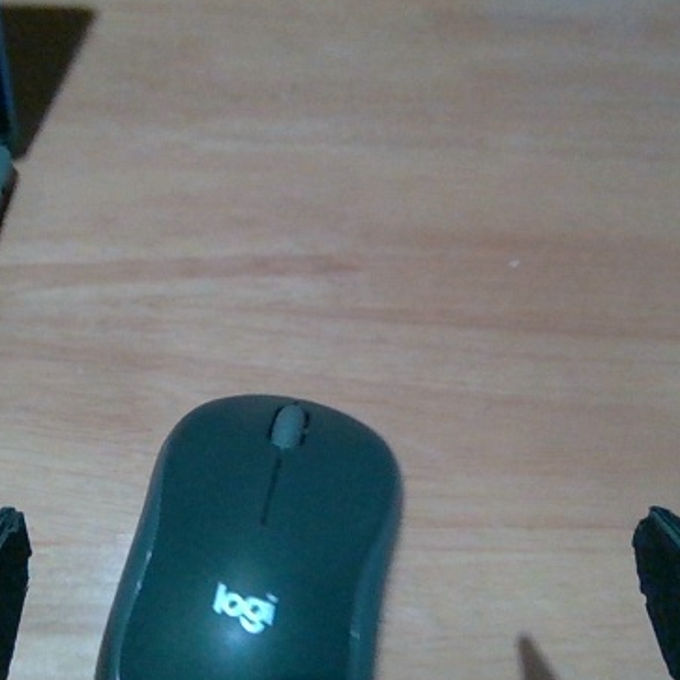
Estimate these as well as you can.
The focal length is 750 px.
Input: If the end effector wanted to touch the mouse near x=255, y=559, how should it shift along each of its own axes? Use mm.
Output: Left by 10 millimeters; down by 36 millimeters; forward by 33 millimeters
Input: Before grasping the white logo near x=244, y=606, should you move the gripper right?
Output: No
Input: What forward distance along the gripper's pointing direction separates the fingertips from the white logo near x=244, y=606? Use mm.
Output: 24 millimeters
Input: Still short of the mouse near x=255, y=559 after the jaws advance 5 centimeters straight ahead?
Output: No
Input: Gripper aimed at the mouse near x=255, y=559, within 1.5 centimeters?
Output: No
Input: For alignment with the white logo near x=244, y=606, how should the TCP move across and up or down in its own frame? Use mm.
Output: Left by 12 millimeters; down by 40 millimeters
